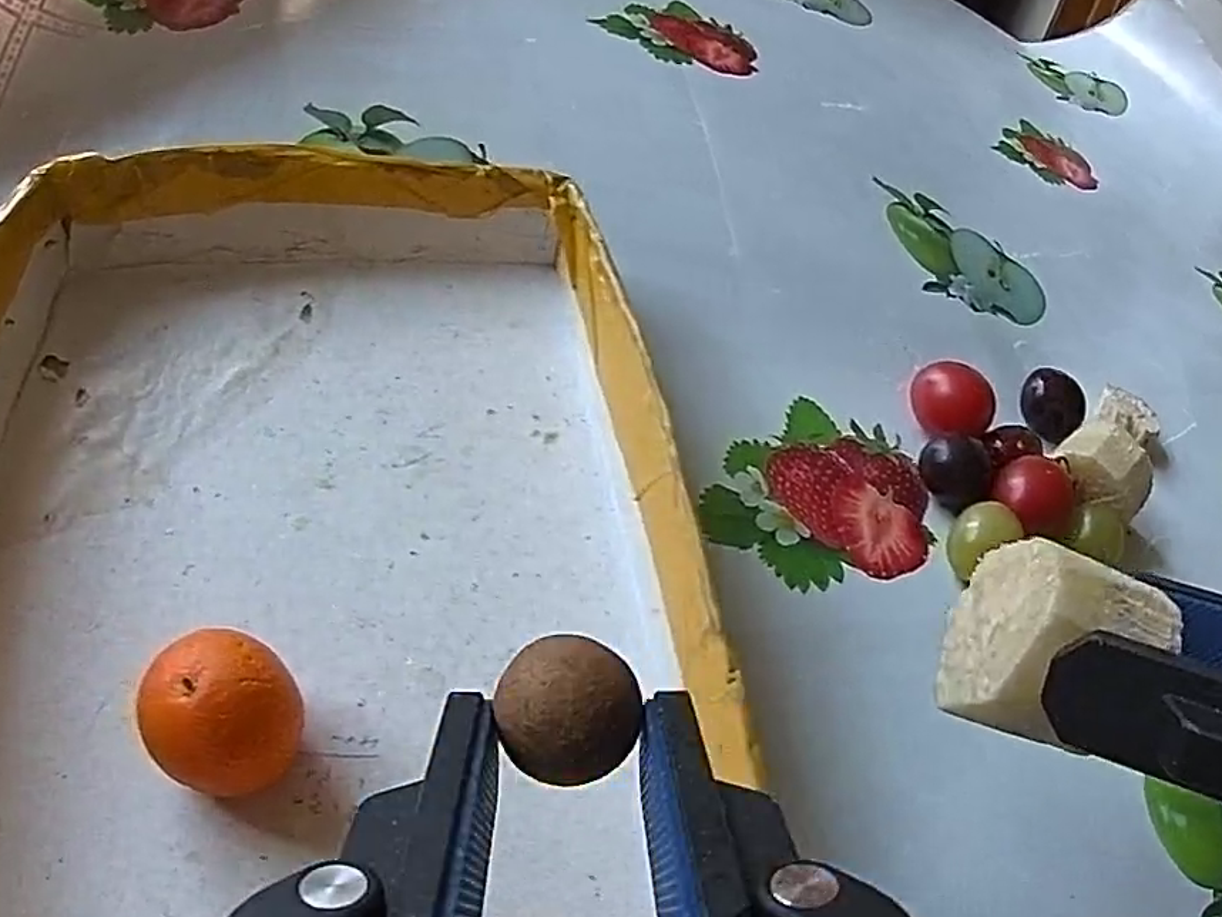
The brown round fruit at <570, 729> has a width of 2.0 centimeters.
